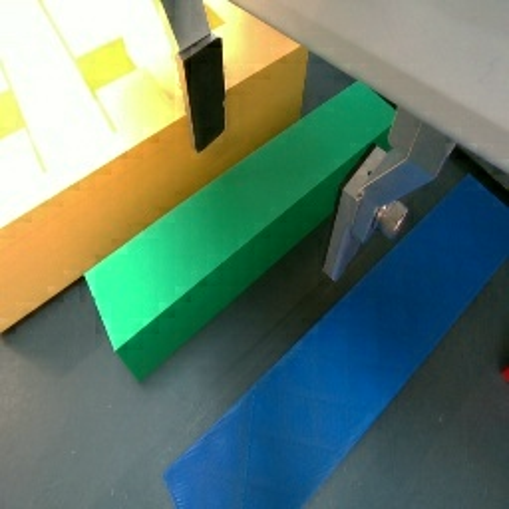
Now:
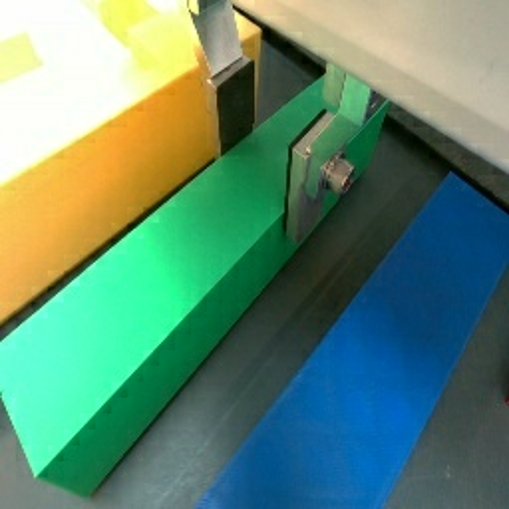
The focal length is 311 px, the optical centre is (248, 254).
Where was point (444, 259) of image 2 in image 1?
[451, 247]
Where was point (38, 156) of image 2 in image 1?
[138, 140]
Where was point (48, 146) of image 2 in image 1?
[144, 133]
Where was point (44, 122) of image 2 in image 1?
[140, 114]
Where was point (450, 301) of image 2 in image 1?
[451, 280]
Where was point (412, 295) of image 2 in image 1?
[419, 272]
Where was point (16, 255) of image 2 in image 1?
[116, 212]
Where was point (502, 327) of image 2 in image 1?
[506, 313]
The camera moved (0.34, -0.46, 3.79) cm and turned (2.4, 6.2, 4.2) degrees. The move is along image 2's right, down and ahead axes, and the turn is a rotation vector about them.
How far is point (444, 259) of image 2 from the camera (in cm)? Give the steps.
In image 1: (451, 247)
Lens distortion: small
With the camera's turn undone = (451, 247) rotated by (-2.4, -6.2, -4.2) degrees = (405, 247)
Shift in x = 405 - 444 = -39 px
Pixels from centre = 405 - 248 = 157 px
Depth = (focal length · move right - pixels from centre · move ahead) / shift = (311 · 0.34 - 157 · 3.79) / (-39) = (105.74 - 595.03) / (-39) = -489.29 / (-39) = 12.5 cm
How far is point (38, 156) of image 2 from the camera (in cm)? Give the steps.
In image 1: (138, 140)
Lens distortion: small, but non-square pixels can throw off triangulation
Estimated depth ≈ 12.0 cm
